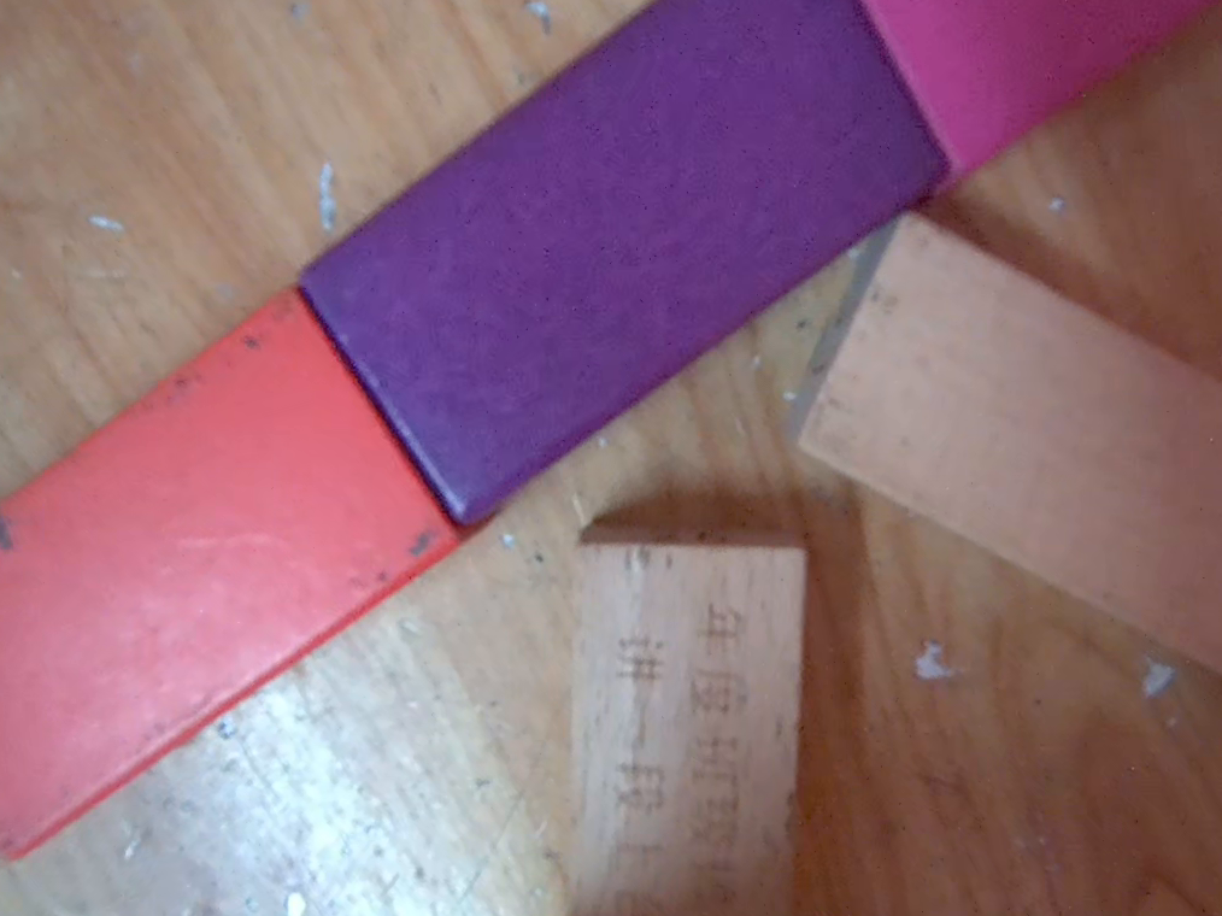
1. If the purple block at (717, 151) were picked up and set down at the red block at (235, 517), which way would it have moved across the image: left or right?
left
2. On the screen, to get to the purple block at (717, 151), which vertical direction does the red block at (235, 517) need to take?
up
